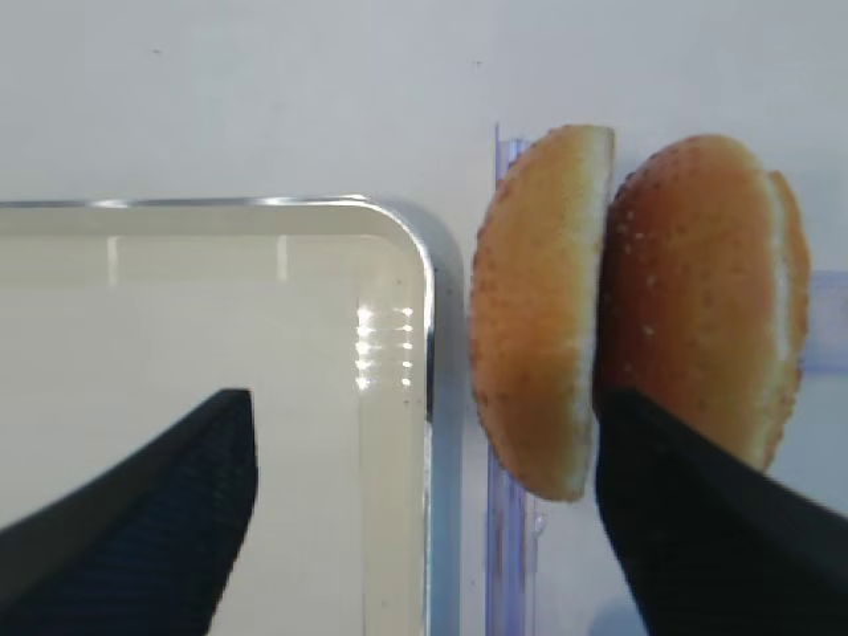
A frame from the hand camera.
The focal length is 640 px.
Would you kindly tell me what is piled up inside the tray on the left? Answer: Nothing; the visible part of the tray is empty.
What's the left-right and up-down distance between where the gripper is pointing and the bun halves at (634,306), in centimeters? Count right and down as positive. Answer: (4.7, -1.3)
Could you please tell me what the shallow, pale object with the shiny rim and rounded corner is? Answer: It looks like a metal tray.
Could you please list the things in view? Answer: Bun pieces, a metal tray, two dark gripper fingers, and clear purplish strips on a white surface.
